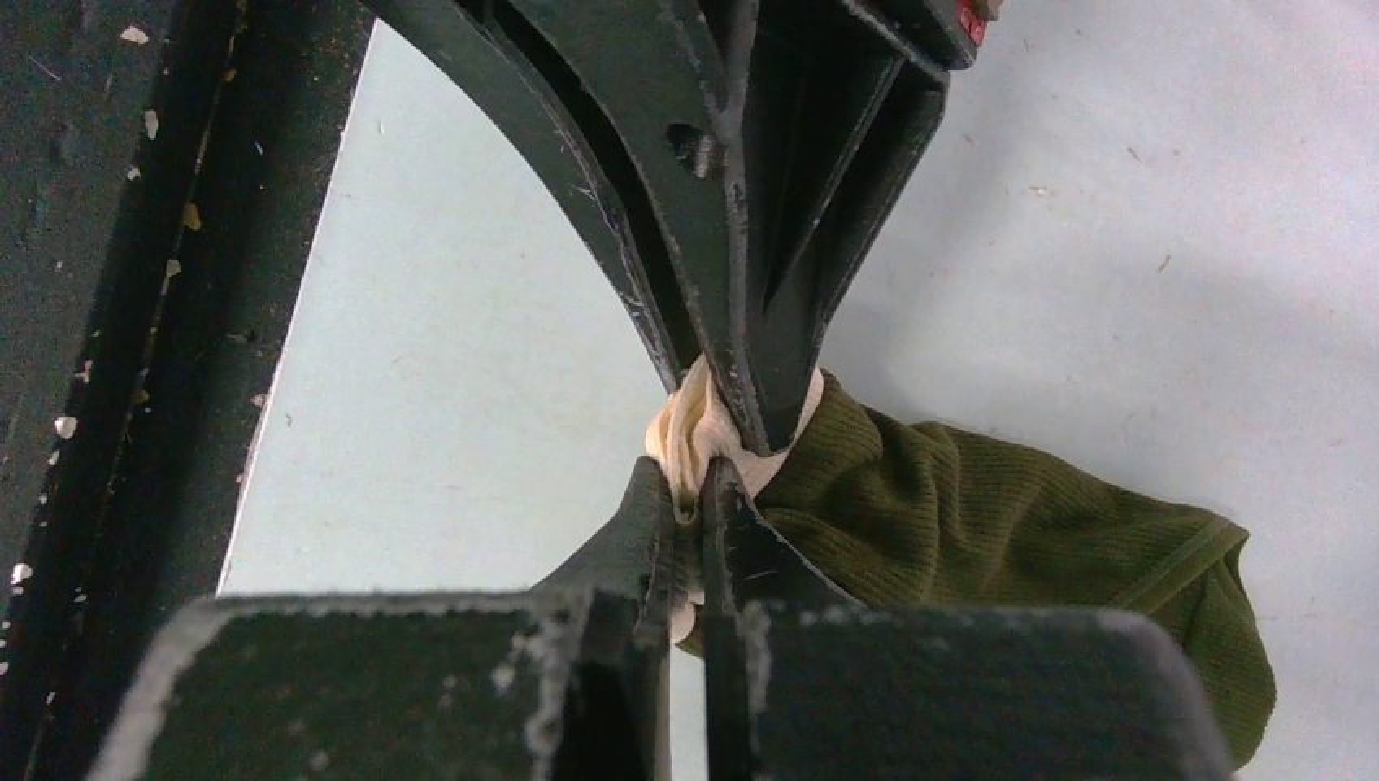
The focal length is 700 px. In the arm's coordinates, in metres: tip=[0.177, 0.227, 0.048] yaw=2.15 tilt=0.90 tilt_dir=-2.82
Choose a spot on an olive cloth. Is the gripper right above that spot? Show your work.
Olive cloth: pixel (940, 516)
Going straight down, the gripper lands at: (650, 454)
Gap right in the picture ≈ 0.076 m
Gap up in the picture ≈ -0.017 m
Picture right, in the arm's axes = (cos(yaw), sin(yaw)) = (cos(2.15), sin(2.15)) = (-0.547, 0.837)
Picture up, in the arm's axes = (-sin(yaw), cos(yaw)) = (-0.837, -0.547)
Move = gap right × picture right + gap up × picture up = 0.076 × (-0.547, 0.837) + (-0.017) × (-0.837, -0.547) = (-0.027, 0.073) m
New position = tip + move = (0.177, 0.227) + (-0.027, 0.073) = (0.150, 0.300) m
Distance to move = √((-0.027)² + 0.073²) = 0.078 m
Lined up (within 0.02 m)? 0.078 ≥ 0.02, so no
